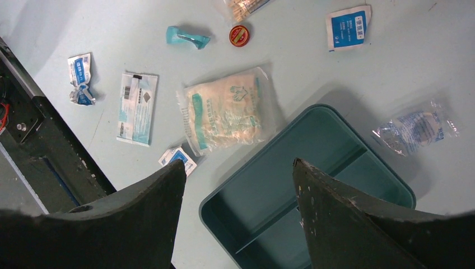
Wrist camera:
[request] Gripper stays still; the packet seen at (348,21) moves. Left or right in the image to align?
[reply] Left
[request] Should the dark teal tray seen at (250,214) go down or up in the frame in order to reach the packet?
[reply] Up
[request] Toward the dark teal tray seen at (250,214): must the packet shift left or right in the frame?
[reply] Left
